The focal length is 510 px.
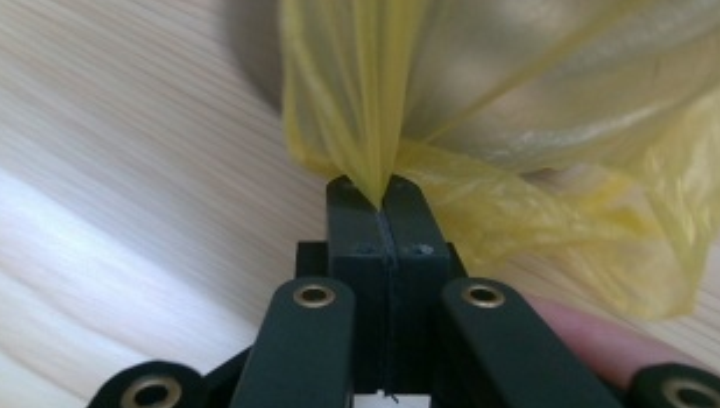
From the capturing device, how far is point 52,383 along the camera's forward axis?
9.6 cm

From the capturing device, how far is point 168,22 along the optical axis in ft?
0.521

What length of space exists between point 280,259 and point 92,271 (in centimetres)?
4.3

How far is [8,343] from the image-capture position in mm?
98

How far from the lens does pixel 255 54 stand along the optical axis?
6.31 inches

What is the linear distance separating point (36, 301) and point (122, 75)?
0.070m

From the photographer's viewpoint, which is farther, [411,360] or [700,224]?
[700,224]

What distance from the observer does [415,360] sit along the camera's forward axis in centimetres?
8.1

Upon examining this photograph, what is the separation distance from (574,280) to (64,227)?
0.409 feet

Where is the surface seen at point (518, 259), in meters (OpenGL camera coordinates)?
(0.040, -0.014, -0.131)

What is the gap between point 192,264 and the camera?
0.117 meters

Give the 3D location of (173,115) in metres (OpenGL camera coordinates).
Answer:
(-0.053, 0.025, -0.139)

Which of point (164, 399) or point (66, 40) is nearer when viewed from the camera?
point (164, 399)

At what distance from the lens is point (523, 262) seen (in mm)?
132

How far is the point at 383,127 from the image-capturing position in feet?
0.336

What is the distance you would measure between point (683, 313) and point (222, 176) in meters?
0.123

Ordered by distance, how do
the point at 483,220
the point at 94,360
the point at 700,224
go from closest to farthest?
the point at 94,360 < the point at 483,220 < the point at 700,224

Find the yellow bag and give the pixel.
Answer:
(534, 80)
